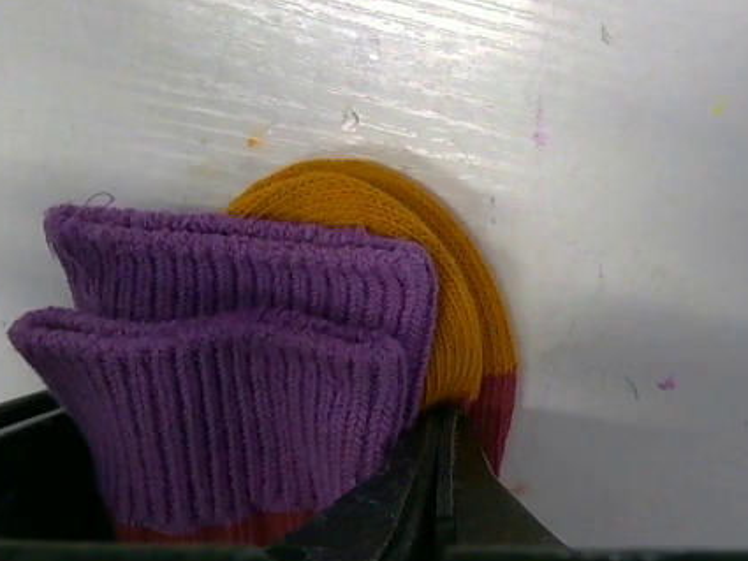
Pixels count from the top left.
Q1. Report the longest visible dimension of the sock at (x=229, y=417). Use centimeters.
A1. 6.4 cm

